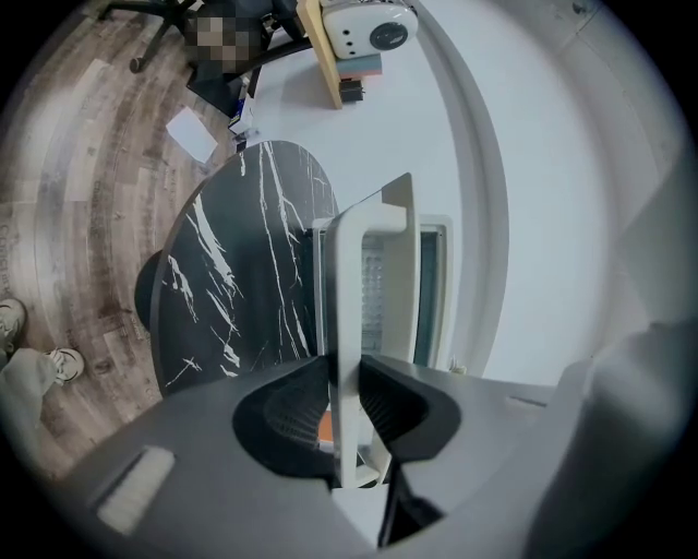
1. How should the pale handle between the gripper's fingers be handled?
Hold it firmly and move it slowly so it doesn't slip or swing into the things around it.
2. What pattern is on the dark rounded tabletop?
White marble-like veins
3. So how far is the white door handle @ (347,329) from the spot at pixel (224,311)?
11 cm.
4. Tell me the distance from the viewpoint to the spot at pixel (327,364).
10 cm.
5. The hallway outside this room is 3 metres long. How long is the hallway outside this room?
3 metres
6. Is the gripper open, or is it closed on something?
It is closed on a pale handle.
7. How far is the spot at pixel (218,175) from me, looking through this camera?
11 cm.
